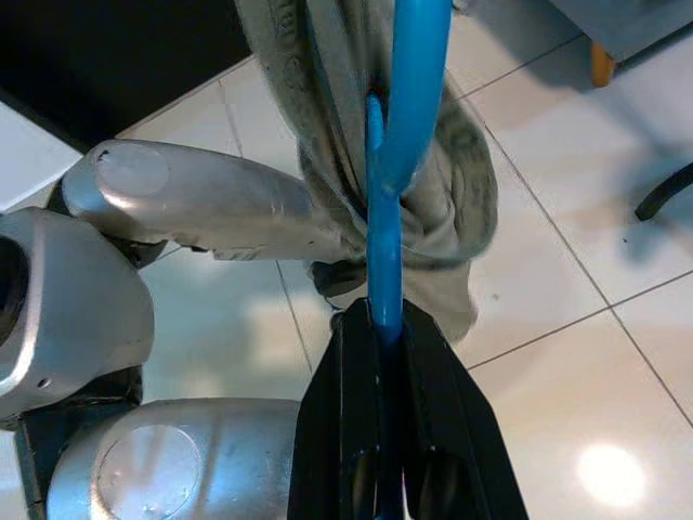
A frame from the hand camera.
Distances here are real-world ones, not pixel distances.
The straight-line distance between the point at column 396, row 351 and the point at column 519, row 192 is 872mm.
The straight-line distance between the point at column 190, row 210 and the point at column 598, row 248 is 738mm.
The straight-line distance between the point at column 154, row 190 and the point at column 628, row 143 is 886mm.
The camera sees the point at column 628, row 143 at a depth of 847mm.
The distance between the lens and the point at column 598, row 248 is 796mm.
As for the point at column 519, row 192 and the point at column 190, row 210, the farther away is the point at column 519, row 192.
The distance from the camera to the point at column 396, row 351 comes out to 87mm.
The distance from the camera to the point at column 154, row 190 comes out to 334mm.
